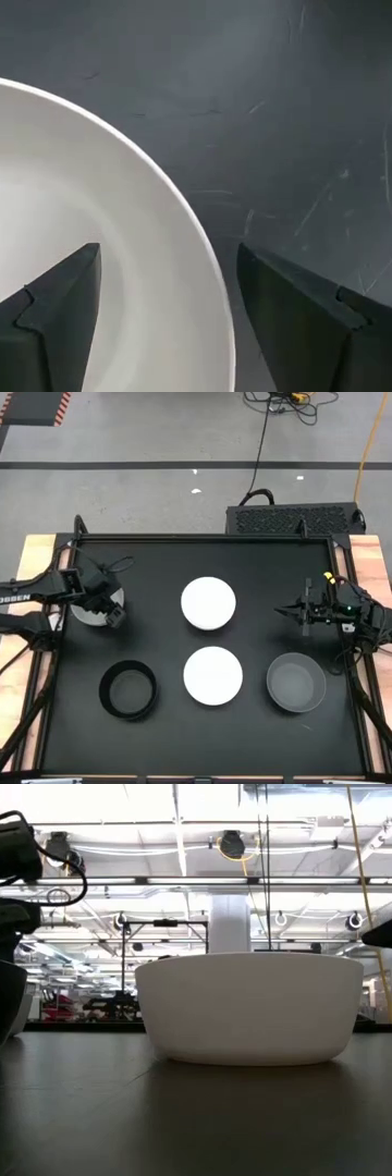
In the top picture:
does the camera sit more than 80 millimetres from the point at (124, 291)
Yes

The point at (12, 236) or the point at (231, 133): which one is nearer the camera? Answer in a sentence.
The point at (12, 236) is nearer the lens.

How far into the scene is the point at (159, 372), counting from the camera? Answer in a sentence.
It's roughly 130 millimetres from the lens.

